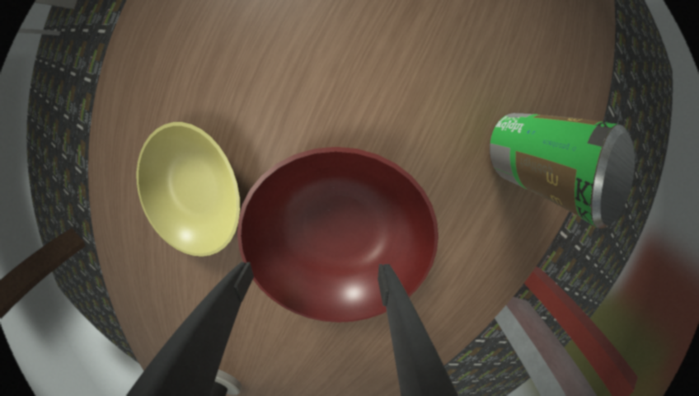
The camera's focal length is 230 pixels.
farther item, the can at pixel <567, 162> vs pixel <479, 66> - Pixel <479, 66>
the bowl at pixel <336, 232> distance from lens - 20.3 centimetres
estimated depth of pixel <189, 184> - 18.5 centimetres
pixel <426, 16> or pixel <138, 257> farther away - Pixel <138, 257>
pixel <193, 131> z distance from camera - 15.2 centimetres
measured depth of pixel <218, 87> - 16.1 centimetres
